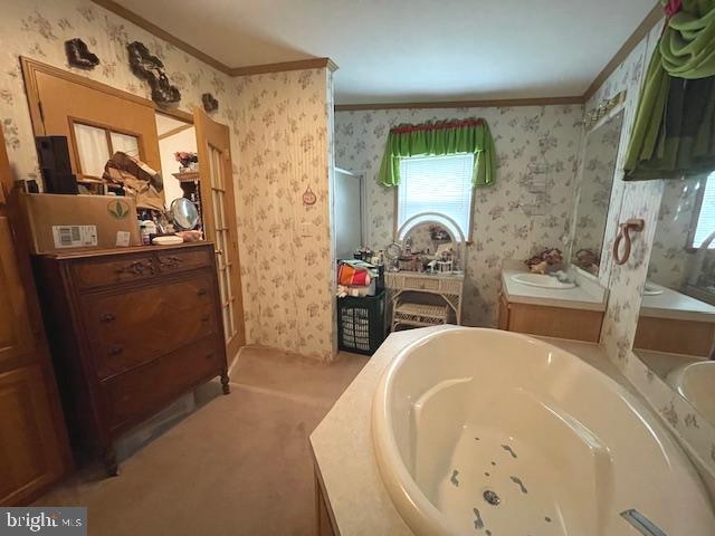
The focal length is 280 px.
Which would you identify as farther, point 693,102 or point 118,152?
point 118,152

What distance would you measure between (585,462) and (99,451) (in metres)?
2.22

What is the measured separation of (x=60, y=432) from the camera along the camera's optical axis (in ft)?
4.21

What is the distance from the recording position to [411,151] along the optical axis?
2.80m

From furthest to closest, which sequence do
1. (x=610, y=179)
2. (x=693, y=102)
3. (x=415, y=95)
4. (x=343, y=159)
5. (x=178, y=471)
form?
(x=343, y=159)
(x=415, y=95)
(x=610, y=179)
(x=178, y=471)
(x=693, y=102)

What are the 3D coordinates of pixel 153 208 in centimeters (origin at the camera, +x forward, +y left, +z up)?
(167, 122, 36)

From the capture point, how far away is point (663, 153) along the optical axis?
1.15 metres

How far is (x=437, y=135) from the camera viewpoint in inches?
107

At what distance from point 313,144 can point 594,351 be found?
2274mm

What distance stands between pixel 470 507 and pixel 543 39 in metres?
2.51

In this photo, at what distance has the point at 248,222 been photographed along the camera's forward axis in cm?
243

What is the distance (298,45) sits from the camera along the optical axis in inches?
72.1

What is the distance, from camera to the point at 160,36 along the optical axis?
67.1 inches

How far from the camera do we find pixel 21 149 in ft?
4.01

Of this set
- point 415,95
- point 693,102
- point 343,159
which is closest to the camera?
point 693,102

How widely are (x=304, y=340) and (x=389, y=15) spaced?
2315 mm

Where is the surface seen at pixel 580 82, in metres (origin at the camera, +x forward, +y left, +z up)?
(2.19, -1.74, 1.45)

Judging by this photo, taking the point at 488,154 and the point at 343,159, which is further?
the point at 343,159

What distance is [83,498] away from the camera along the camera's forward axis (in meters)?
1.26

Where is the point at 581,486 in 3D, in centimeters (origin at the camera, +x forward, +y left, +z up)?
(116, -92, -90)

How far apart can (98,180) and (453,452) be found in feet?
7.48

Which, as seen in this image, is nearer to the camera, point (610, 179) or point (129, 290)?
point (129, 290)

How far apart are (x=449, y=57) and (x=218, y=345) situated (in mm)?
2501
